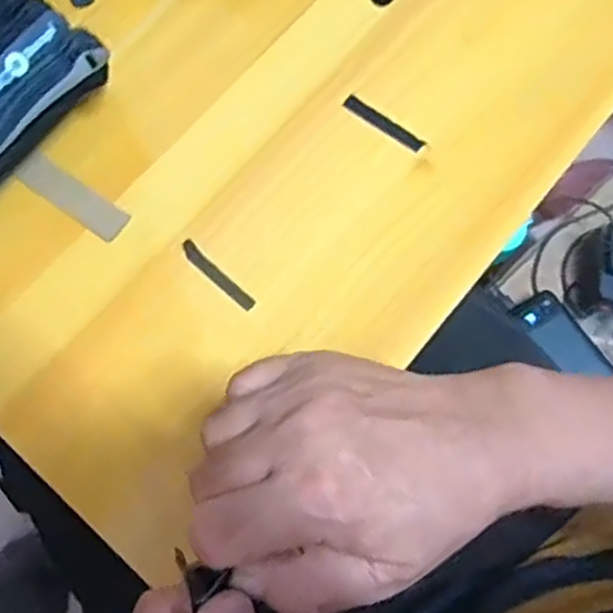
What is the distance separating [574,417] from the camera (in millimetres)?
298

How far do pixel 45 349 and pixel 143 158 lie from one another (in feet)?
0.794

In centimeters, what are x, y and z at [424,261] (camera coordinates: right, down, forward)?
(7.5, -2.9, 46.9)

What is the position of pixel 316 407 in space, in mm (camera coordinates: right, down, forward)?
(3, 37, 266)

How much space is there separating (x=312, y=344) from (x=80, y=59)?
222 millimetres

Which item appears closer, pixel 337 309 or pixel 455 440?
pixel 455 440

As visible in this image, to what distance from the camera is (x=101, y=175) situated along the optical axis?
60.6cm

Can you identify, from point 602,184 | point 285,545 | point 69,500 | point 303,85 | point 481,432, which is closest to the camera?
point 285,545

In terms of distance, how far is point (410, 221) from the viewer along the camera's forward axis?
0.478 meters

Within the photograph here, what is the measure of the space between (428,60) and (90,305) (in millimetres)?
289

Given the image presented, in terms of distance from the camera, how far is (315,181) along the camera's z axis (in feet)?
1.578

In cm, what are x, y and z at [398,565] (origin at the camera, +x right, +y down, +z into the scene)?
(3.3, 9.3, 26.7)

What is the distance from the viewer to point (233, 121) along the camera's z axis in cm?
50.1

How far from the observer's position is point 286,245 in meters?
0.467

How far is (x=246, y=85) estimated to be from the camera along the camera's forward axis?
20.12 inches

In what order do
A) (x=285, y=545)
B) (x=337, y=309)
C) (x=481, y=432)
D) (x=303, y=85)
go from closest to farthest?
(x=285, y=545), (x=481, y=432), (x=337, y=309), (x=303, y=85)

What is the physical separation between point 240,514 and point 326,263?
23.3 centimetres

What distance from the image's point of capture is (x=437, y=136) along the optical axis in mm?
493

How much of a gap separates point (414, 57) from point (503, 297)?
303mm

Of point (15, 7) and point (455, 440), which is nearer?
point (455, 440)

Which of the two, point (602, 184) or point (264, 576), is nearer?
point (264, 576)

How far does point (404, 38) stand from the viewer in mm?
513

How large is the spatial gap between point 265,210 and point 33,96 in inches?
6.33
